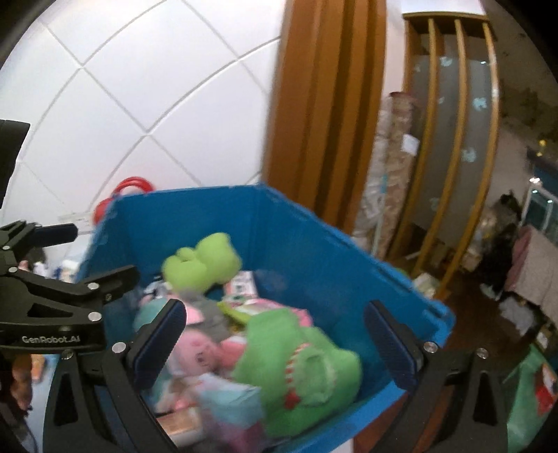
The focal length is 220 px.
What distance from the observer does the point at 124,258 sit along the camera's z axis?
1.226 ft

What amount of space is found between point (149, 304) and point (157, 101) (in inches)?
24.89

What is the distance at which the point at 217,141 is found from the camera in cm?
70.5

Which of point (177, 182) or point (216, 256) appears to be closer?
point (216, 256)

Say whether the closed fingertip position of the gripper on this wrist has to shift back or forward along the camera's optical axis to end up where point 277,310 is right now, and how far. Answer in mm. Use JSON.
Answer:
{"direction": "forward", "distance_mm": 162}

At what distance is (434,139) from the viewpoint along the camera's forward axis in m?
0.912

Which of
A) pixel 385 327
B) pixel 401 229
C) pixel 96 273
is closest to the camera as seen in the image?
pixel 385 327

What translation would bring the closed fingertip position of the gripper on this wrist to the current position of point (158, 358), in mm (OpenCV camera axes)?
(-51, 16, -57)

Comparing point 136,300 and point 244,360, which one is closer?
point 244,360

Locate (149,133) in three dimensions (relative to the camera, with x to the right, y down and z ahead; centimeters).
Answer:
(-42.3, -35.0, 57.9)

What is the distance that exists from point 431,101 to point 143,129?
1.430 meters

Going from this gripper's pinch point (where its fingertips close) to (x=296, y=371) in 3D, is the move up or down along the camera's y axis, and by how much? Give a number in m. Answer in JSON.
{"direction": "down", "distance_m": 0.124}

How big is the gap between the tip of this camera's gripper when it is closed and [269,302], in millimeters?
312

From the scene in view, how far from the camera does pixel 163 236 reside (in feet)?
1.698

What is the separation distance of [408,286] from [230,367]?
273 millimetres

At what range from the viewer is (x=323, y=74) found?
58.8 cm

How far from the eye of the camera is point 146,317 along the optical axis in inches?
12.18

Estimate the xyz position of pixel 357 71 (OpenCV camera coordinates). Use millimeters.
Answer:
(327, -658, 620)

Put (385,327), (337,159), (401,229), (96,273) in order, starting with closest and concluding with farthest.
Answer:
(385,327)
(96,273)
(337,159)
(401,229)

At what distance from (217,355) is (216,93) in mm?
769

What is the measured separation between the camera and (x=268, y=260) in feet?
1.802

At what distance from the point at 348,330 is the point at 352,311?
38 mm

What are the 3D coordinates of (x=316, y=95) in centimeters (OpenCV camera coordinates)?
(14.5, -49.4, 62.5)

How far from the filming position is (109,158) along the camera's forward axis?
0.542m

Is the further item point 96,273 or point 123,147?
point 123,147

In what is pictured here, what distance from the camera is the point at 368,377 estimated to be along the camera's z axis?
271mm

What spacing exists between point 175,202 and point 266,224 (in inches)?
9.53
